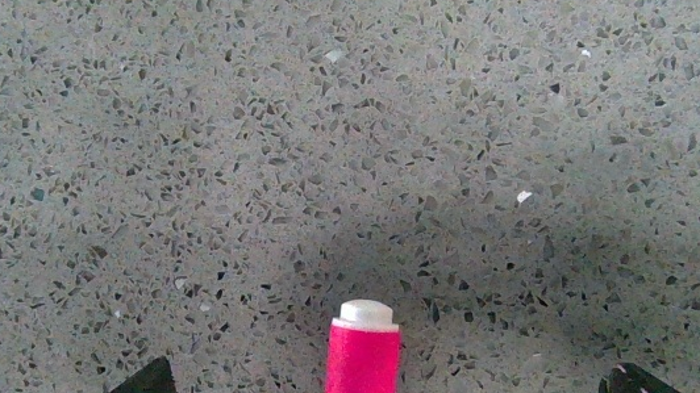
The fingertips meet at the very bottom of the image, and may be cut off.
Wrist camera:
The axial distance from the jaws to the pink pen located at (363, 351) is 1 cm.
